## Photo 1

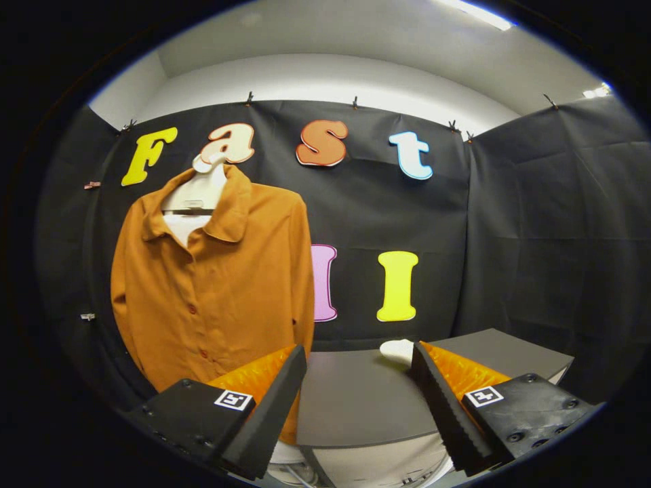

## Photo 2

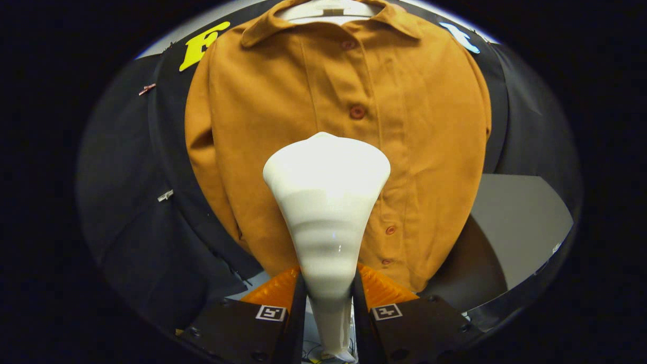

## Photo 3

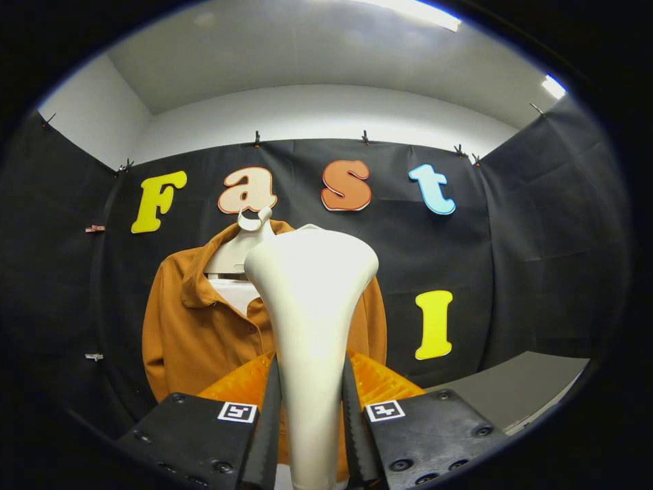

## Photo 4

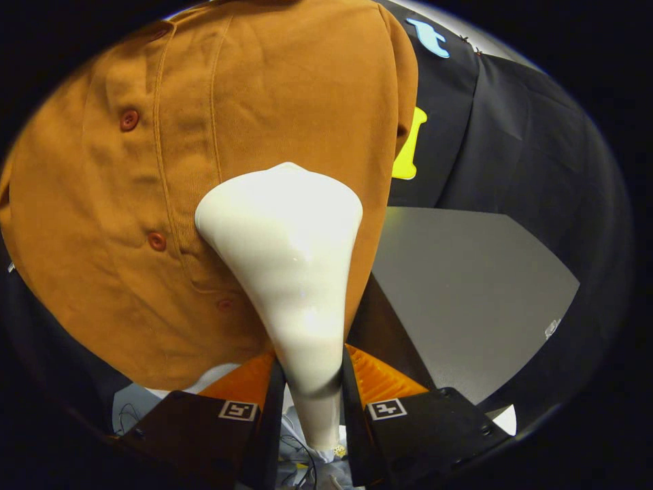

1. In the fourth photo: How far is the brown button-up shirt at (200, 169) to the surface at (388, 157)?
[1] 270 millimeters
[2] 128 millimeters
2
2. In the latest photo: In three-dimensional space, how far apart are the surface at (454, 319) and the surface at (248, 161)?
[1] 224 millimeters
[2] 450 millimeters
1
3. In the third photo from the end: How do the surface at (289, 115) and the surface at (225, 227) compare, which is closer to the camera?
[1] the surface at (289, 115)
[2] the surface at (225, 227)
1
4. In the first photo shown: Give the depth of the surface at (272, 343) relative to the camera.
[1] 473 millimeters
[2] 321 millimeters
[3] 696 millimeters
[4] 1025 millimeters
2
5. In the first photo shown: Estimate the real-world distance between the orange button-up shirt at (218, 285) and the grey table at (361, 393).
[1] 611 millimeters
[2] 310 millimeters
2
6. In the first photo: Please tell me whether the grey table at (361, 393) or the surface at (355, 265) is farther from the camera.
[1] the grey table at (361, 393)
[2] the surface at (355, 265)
2
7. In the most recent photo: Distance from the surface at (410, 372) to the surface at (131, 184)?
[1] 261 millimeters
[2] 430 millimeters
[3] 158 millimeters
1
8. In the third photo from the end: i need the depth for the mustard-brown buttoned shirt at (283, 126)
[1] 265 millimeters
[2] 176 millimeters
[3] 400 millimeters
2
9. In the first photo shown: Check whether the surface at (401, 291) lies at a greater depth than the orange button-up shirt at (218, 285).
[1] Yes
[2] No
1
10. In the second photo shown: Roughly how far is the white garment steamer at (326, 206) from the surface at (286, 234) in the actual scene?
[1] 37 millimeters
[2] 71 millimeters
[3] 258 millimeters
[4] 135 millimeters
4
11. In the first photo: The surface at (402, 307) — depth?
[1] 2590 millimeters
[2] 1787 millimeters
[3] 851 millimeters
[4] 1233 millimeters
3
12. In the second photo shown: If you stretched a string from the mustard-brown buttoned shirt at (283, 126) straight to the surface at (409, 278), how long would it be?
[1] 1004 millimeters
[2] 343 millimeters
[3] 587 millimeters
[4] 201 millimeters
2
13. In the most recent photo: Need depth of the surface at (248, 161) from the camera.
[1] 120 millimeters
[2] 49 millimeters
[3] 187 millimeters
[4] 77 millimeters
1
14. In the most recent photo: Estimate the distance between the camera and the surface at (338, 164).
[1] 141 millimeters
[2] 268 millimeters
1
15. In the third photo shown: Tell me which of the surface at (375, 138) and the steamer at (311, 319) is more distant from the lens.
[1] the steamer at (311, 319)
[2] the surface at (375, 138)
2
